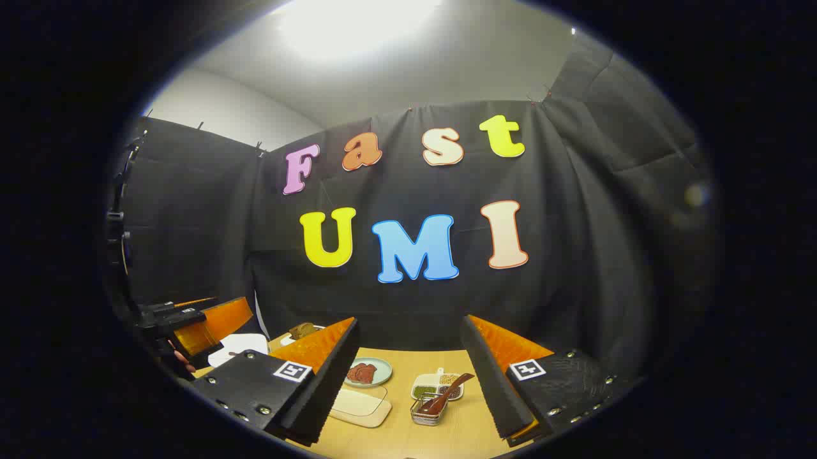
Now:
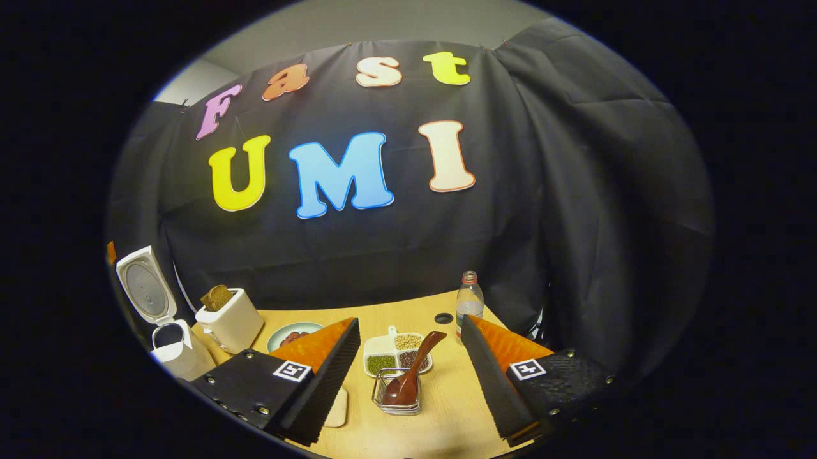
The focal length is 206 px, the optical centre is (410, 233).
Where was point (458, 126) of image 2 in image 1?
[515, 206]
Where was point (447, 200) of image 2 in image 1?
[503, 274]
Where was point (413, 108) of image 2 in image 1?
[475, 186]
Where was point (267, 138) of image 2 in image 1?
[352, 210]
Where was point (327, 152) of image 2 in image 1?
[405, 230]
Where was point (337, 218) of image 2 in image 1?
[411, 285]
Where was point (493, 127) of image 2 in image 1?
[545, 202]
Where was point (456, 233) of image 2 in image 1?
[507, 301]
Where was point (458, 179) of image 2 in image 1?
[513, 257]
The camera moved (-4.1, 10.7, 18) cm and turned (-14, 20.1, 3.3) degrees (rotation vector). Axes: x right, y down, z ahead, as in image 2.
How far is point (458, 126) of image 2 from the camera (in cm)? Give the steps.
Same point in image 1: (515, 206)
Lens distortion: too large to triangulate
Estimated depth ≈ 70.3 cm
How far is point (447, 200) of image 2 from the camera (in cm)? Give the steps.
Same point in image 1: (503, 274)
Lens distortion: too large to triangulate
Estimated depth ≈ 72.7 cm
